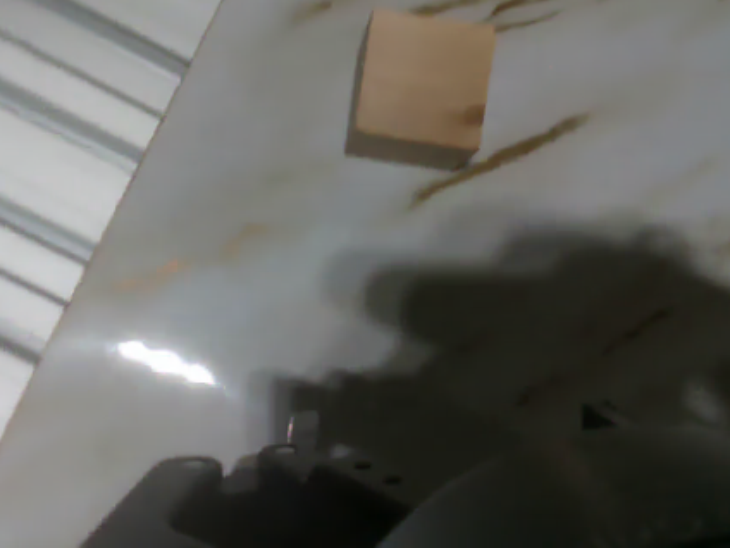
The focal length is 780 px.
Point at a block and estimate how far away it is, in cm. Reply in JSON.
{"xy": [424, 66], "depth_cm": 30.8}
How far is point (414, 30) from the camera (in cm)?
30.9
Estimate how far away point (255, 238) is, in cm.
34.4
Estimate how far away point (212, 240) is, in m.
0.34
